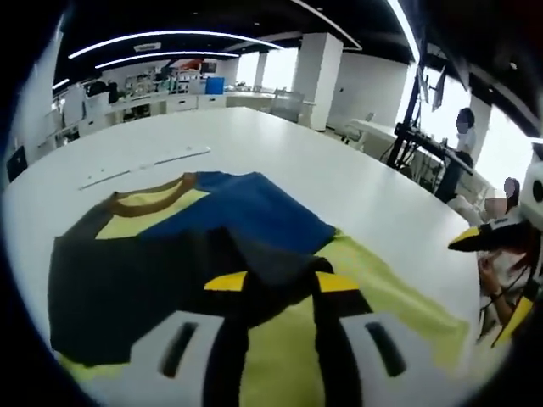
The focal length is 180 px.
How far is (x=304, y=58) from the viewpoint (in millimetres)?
3370

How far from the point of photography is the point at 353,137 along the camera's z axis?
8.722 ft

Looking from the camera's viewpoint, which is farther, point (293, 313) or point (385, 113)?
point (385, 113)

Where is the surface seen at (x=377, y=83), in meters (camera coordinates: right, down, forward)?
(2.561, -3.008, 3.406)

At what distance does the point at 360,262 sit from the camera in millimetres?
166

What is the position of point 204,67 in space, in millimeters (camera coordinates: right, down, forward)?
(-2033, -3593, 3579)

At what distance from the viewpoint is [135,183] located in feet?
0.69

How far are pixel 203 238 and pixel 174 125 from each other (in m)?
0.52

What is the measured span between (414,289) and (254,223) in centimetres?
19.8

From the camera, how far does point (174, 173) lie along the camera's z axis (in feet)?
0.82

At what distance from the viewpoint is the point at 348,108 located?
4.24 meters

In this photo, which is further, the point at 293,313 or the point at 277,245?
the point at 277,245

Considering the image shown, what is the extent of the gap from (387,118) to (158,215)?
16.123ft

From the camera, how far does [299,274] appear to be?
0.14m

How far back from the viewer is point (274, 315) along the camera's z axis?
113mm

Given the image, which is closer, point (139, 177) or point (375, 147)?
point (139, 177)

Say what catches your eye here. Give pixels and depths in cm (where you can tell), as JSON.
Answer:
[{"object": "white table", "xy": [280, 144], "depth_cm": 43.2}, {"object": "garment", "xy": [254, 212], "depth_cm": 20.0}, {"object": "person", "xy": [464, 127]}, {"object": "dark equipment stand", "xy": [416, 127]}]

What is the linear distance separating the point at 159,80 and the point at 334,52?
5018mm
